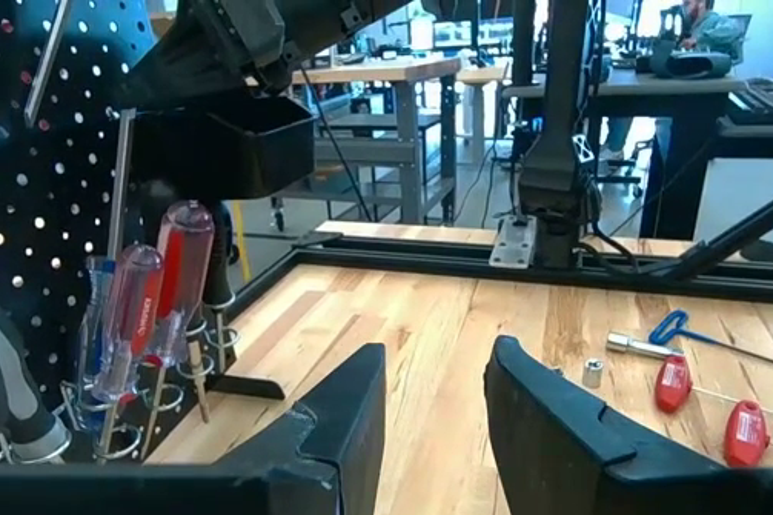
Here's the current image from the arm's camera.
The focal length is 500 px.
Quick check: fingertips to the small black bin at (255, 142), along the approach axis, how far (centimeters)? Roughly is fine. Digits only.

20

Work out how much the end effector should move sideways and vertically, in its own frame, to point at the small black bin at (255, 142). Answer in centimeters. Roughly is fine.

9 to the left and 3 up

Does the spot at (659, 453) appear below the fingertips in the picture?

yes

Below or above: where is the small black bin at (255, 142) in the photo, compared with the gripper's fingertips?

above

